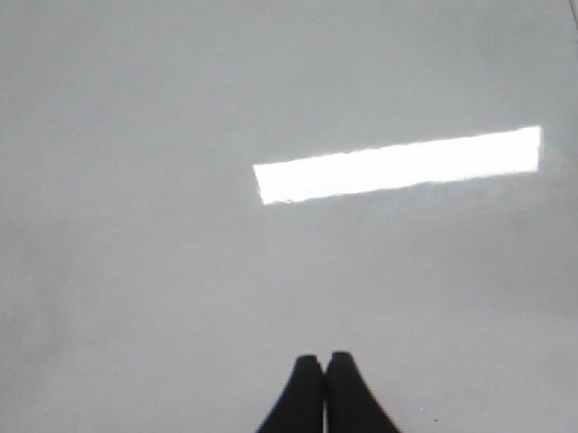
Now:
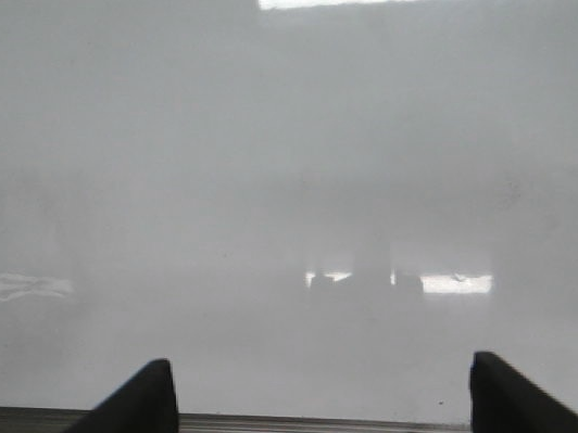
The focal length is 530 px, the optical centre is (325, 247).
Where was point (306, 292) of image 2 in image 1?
[285, 312]
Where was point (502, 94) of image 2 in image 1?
[456, 122]
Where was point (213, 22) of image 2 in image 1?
[198, 89]
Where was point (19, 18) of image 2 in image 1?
[29, 100]
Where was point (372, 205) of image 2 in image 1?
[346, 224]
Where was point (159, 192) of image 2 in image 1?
[140, 230]
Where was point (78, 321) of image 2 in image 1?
[45, 363]
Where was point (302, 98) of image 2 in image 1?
[277, 140]
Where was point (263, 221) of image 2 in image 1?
[241, 248]
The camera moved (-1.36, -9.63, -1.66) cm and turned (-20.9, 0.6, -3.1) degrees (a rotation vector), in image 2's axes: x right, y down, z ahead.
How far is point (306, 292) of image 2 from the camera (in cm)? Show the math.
Same point in image 1: (285, 312)
Lens distortion: small
Corrected for the turn = (285, 312) rotated by (20.9, -0.6, 3.1) degrees = (280, 113)
Shift in y = 113 - 292 = -179 px
Pixels from centre = 113 - 247 = -134 px
Depth = (focal length · move down - pixels from centre · move ahead) / shift = (530 · (-9.63) - (-134) · (-1.66)) / (-179) = (-5103.9 - 222.44) / (-179) = -5326.34 / (-179) = 29.8 cm
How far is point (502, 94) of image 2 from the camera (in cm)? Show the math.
Same point in image 1: (456, 122)
Lens distortion: small
Corrected for the turn = (456, 122) rotated by (20.9, -0.6, 3.1) degrees = (486, -103)
Shift in y = -103 - 94 = -197 px
Pixels from centre = -103 - 247 = -350 px
Depth = (focal length · move down - pixels from centre · move ahead) / shift = (530 · (-9.63) - (-350) · (-1.66)) / (-197) = (-5103.9 - 581) / (-197) = -5684.9 / (-197) = 28.9 cm
